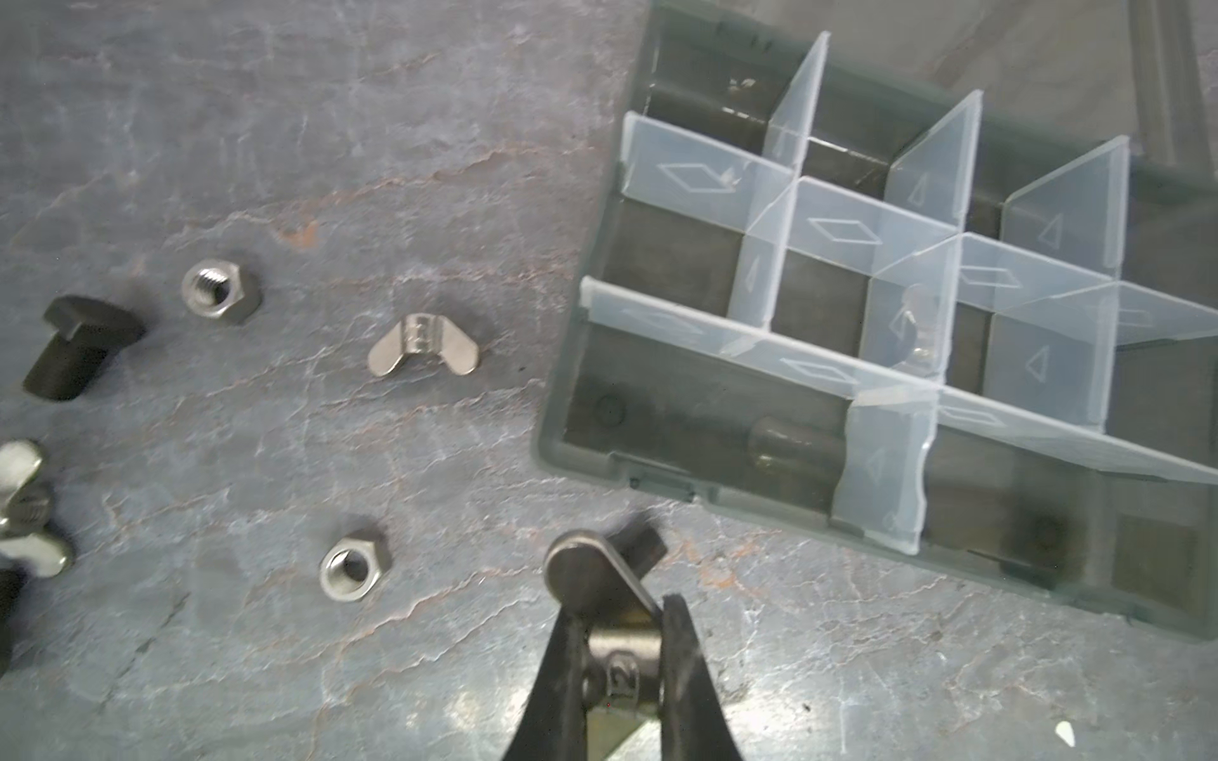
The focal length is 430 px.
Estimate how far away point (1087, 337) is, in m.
0.185
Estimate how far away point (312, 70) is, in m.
0.215
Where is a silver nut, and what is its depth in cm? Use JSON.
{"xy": [222, 294], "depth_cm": 19.8}
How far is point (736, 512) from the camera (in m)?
0.169
